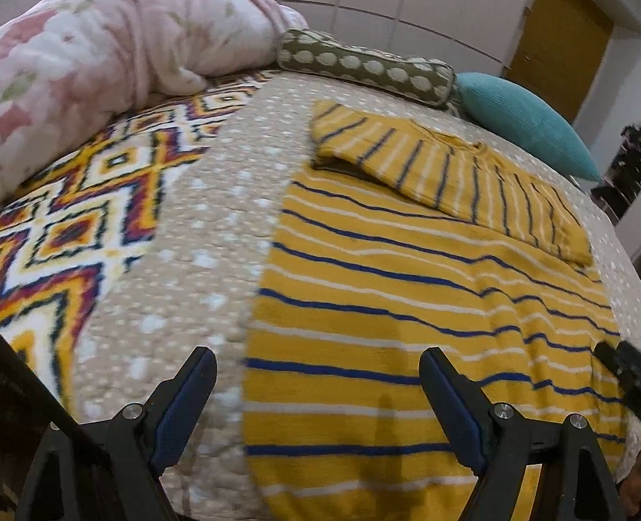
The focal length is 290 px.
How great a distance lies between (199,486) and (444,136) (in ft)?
1.720

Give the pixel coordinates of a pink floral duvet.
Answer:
(61, 73)

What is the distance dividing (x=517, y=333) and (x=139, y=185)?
35.0 centimetres

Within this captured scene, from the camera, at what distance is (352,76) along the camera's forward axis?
552 mm

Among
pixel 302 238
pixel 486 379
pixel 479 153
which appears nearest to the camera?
pixel 486 379

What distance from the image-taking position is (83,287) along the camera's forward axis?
0.153m

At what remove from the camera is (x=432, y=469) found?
0.113 metres

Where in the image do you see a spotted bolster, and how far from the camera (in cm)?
(363, 68), 52.9 cm

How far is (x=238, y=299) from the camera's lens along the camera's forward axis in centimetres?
16.9

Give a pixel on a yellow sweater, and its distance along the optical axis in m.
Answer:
[415, 313], 0.181 m

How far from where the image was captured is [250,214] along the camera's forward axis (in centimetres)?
23.1

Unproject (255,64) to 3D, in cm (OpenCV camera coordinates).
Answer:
(-15.0, -45.6, 55.1)

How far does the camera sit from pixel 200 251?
0.620ft

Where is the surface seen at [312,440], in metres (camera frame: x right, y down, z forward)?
(-0.004, 0.083, 0.117)

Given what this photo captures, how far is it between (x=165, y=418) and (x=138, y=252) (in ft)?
0.536

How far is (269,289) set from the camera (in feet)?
0.551

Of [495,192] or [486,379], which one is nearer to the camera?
[486,379]

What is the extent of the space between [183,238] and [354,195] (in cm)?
15.2

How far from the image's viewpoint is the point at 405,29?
1.513 meters

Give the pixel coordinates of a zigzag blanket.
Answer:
(66, 238)

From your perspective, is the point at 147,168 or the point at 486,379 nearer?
the point at 486,379
